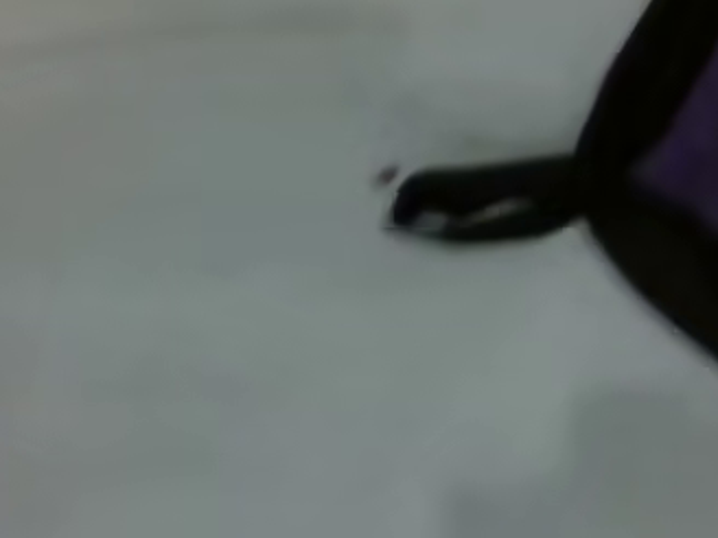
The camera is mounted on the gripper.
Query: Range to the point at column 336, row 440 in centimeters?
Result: 28.9
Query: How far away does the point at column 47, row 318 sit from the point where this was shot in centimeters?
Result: 30.1
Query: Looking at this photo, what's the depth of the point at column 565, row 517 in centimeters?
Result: 28.0
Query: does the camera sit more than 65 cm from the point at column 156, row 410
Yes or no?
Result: no
